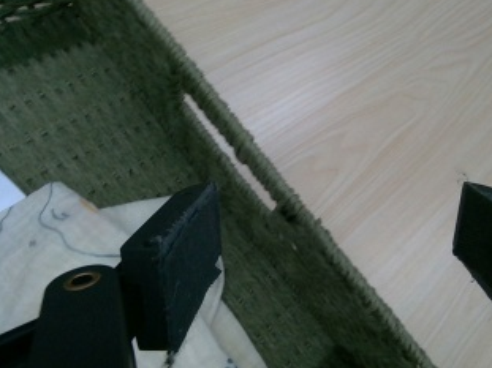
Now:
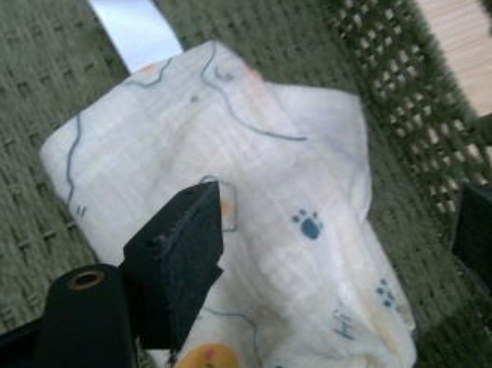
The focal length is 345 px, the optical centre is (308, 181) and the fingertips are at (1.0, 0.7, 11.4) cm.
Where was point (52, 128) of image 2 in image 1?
out of view
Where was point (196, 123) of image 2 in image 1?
[35, 266]
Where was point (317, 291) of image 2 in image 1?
out of view
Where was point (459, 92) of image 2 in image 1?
[252, 194]
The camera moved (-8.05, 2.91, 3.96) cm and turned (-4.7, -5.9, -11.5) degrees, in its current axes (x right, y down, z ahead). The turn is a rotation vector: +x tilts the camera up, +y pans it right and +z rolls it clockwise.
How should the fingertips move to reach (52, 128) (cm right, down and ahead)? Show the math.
Same point in image 1: out of view, so can't triangulate
Estimated depth ≈ 17.1 cm
Right of the camera = (x - centre x) · depth / focal length = (52 - 308) · 17.1 / 345 = -12.7 cm
Down from the camera = (y - centre y) · depth / focal length = (128 - 181) · 17.1 / 345 = -2.6 cm
From the fingertips = (right, down, depth) - fingertips = (-12.7, -2.6, 17.1) - (1.0, 0.7, 11.4) = (-13.7, -3.3, 5.7) cm
Between the fingers? no
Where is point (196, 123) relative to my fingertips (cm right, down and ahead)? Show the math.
Same point in image 1: (35, 266)
Lens distortion: small
Corrected for the turn = (35, 266) rotated by (4.7, 5.9, 11.5) degrees = (83, 184)
Parallax in x = 83 - 196 = -113 px
Pixels from centre = 83 - 308 = -225 px
Depth = (focal length · move right - pixels from centre · move ahead) / parallax = (345 · (-8.05) - (-225) · 3.96) / (-113) = (-2777.25 - (-891)) / (-113) = -1886.25 / (-113) = 16.7 cm
Right of the camera = (x - centre x) · depth / focal length = (196 - 308) · 16.7 / 345 = -5.4 cm
Down from the camera = (y - centre y) · depth / focal length = (123 - 181) · 16.7 / 345 = -2.8 cm
From the fingertips = (right, down, depth) - fingertips = (-5.4, -2.8, 16.7) - (1.0, 0.7, 11.4) = (-6.4, -3.5, 5.3) cm
Between the fingers? no
